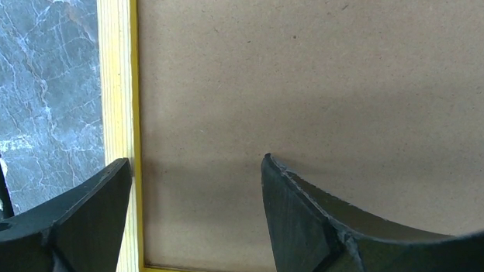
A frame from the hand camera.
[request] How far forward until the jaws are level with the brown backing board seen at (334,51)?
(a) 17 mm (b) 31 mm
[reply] (b)
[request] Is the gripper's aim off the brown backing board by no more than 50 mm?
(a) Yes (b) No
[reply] (b)
